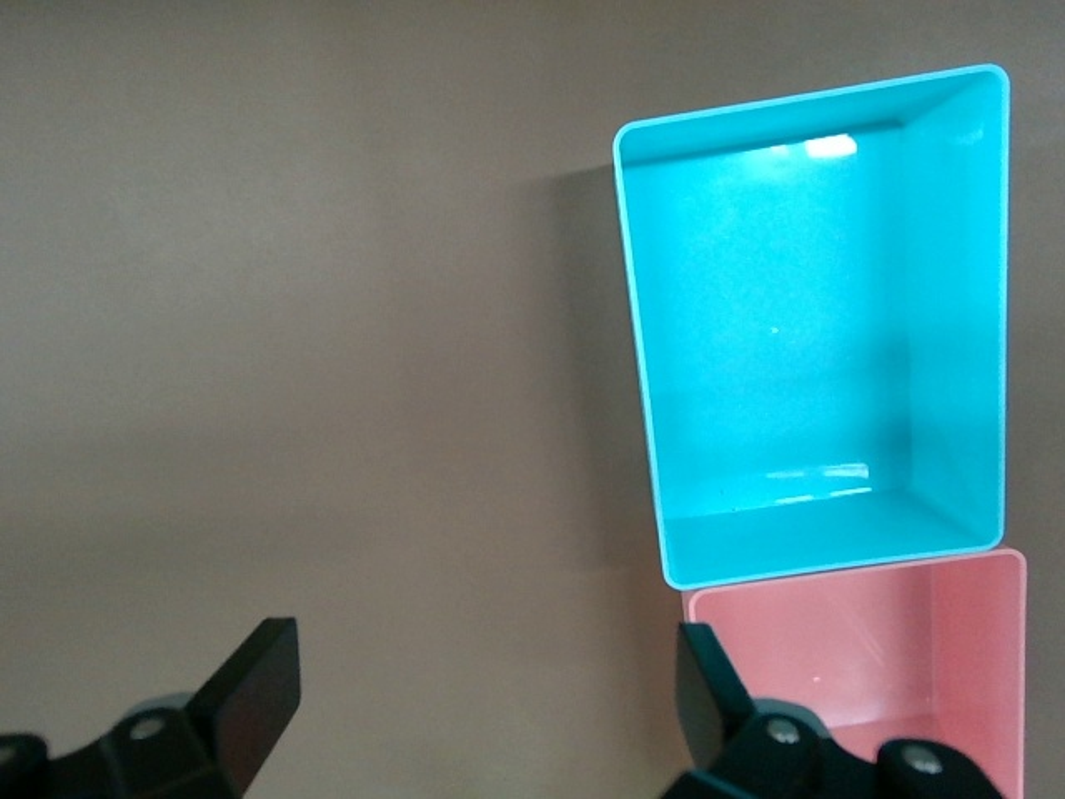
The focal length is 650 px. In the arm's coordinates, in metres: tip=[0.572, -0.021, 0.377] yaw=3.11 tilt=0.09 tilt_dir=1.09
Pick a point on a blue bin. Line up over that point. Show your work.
Blue bin: pixel (816, 237)
Spot straight below the gripper: (536, 386)
Offset right in the image ≈ 0.218 m
Offset up in the image ≈ 0.118 m
Image right, in the arm's axes = (cos(yaw), sin(yaw)) = (cos(3.11), sin(3.11)) = (-1.000, 0.032)
Image up, in the arm's axes = (-sin(yaw), cos(yaw)) = (-0.032, -1.000)
Move = offset right · image right + offset up · image up = 0.218 · (-1.000, 0.032) + 0.118 · (-0.032, -1.000) = (-0.222, -0.111) m
Goal = tip + move = (0.572, -0.021) + (-0.222, -0.111) = (0.350, -0.132) m
Length of the move = √((-0.222)² + (-0.111)²) = 0.248 m
Lined up to begin with (within 0.02 m)? 0.248 ≥ 0.02, so no
